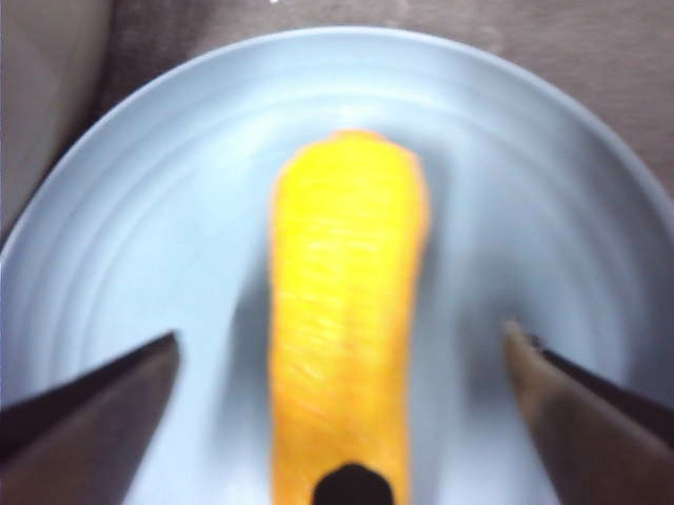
To open up space between the gripper and the plate at (139, 242), which way should the gripper move sideways?

right

In a straight line, is the yellow-orange corn more than 3 in from where the gripper's fingertips are? Write 1 for yes and 0 for no.

0

Moving 0.7 in along the pointing direction, do the gripper's fingertips overshoot the plate at (139, 242)? Write 1 for yes and 0 for no.

0

If the gripper has to get closer to the plate at (139, 242), which way should it move vertically in the image, down or up?

up

